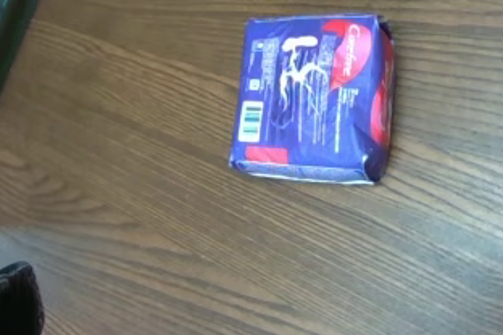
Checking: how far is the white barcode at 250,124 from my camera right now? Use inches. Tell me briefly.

17 inches from the camera.

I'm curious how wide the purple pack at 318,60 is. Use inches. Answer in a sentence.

It's about 5 inches across.

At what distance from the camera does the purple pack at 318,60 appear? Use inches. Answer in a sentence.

It's 16 inches away.

